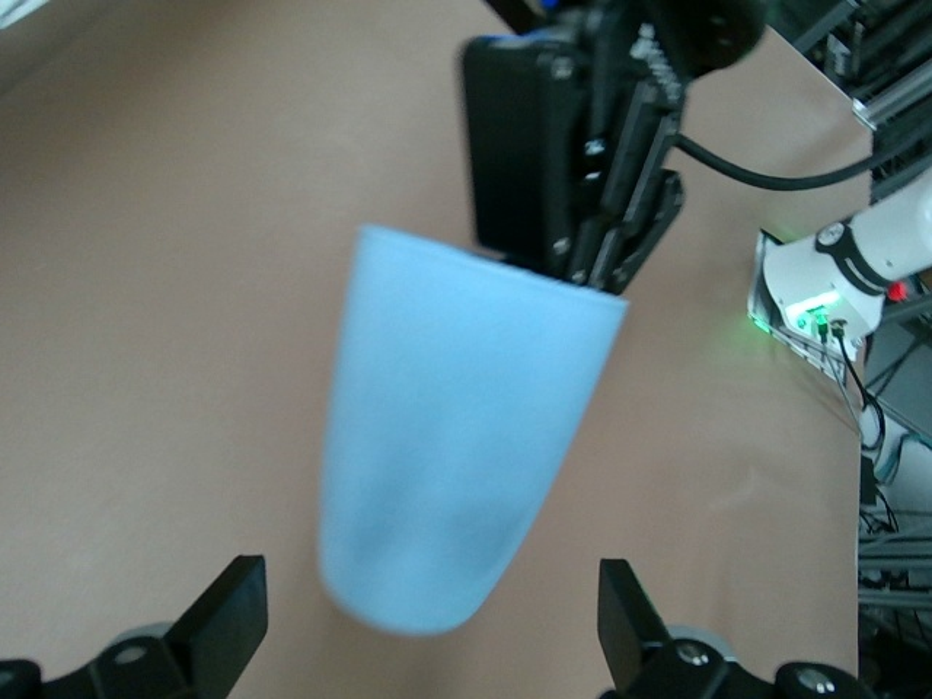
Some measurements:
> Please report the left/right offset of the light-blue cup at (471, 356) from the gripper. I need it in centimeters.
That's 1.0 cm to the right.
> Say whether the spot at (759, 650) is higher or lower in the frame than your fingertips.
In the frame, the spot at (759, 650) appears lower than the fingertips.
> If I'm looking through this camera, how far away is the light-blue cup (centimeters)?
Close to 20.2 cm.
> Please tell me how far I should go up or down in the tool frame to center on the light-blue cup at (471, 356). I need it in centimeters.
Shift 5.9 cm up.
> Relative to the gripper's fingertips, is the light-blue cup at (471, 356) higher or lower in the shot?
The light-blue cup at (471, 356) is higher in the shot.
